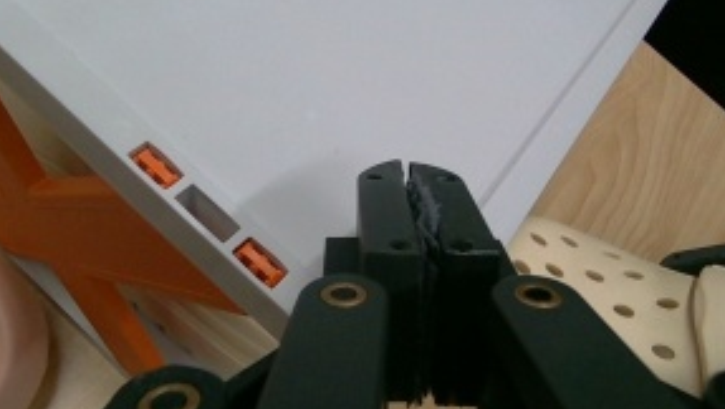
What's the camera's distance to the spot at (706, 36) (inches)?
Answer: 24.2in
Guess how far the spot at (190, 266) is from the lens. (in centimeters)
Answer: 11.9cm
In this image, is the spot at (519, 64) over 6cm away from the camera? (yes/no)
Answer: yes
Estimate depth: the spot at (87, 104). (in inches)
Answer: 4.0in
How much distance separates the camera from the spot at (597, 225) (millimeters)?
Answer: 384mm
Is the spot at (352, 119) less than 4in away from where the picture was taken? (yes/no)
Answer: no
